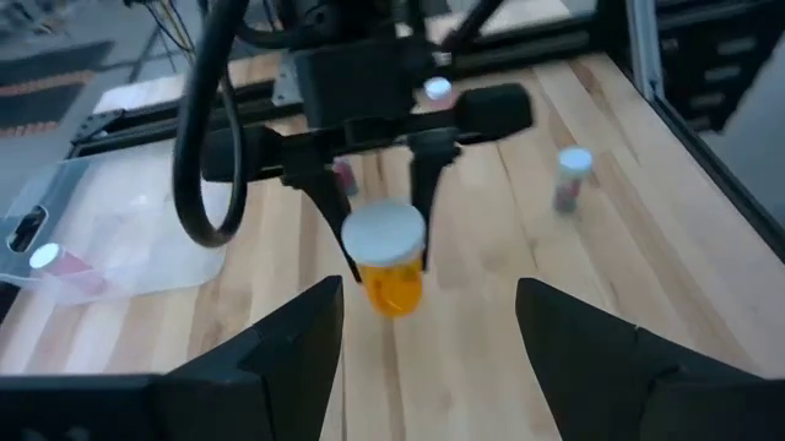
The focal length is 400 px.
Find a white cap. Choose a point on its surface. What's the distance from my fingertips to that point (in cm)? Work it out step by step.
Where the fingertips would meet: pixel (432, 293), depth: about 11.0 cm
White cap: pixel (383, 230), depth: about 21.2 cm
Ahead = object depth - fingertip depth = 21.2 - 11.0 = 10.2 cm
Right of the fingertips: about -1.7 cm
Down from the fingertips: about -1.5 cm
Total distance = sqrt(ahead^2 + right^2 + down^2) = sqrt(10.2^2 + (-1.7)^2 + (-1.5)^2) = 10.4 cm
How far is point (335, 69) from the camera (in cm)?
17.2
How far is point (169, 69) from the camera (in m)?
2.374
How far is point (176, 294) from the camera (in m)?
0.392
